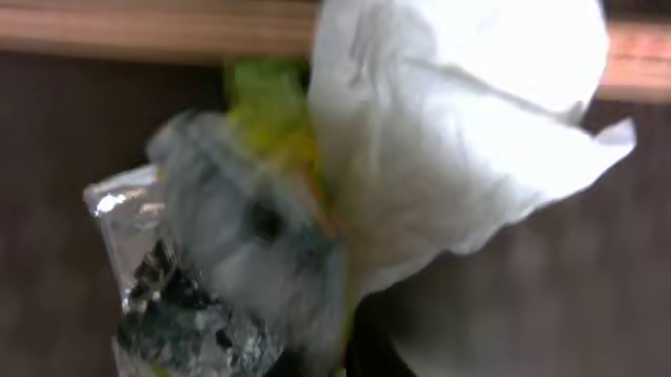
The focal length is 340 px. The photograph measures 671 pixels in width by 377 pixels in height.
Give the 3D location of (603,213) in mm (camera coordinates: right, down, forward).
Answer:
(82, 7, 105)

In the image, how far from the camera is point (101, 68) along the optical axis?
0.318 ft

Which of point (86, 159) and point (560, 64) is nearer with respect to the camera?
point (560, 64)

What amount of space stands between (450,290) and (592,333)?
4.7cm

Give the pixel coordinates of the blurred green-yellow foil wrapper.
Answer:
(199, 273)

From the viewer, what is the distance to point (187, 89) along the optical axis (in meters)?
0.10

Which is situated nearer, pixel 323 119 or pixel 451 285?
pixel 323 119

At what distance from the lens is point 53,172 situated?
9.5 cm

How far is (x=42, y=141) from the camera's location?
95mm

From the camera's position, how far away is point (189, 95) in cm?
9.7

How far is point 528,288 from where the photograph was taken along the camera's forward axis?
0.336ft

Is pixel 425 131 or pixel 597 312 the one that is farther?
pixel 597 312

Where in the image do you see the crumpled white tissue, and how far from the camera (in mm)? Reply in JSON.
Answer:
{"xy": [451, 136], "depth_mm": 70}

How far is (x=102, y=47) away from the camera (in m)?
0.09

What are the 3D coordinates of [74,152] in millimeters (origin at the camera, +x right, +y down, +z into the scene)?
(-75, -11, 96)

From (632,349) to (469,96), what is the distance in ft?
0.33

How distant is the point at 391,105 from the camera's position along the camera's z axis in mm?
72

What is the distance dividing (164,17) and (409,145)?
0.08 metres

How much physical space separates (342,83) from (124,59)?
6.7cm
